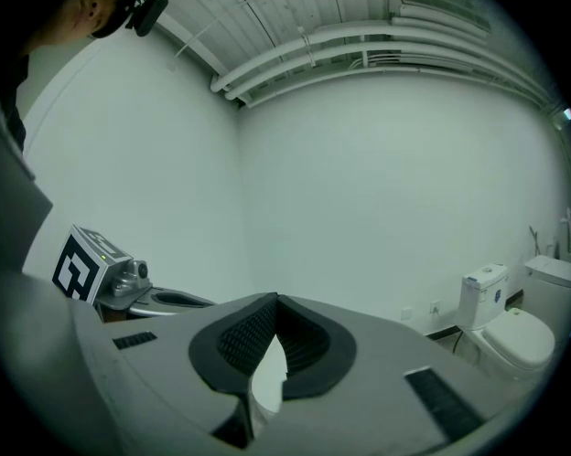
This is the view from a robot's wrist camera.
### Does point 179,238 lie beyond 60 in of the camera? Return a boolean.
false

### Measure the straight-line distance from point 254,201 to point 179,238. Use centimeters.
67 cm

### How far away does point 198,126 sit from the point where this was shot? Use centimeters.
79 cm

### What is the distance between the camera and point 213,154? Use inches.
37 in

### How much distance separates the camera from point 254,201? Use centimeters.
116 cm

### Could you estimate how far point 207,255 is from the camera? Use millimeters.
799 mm

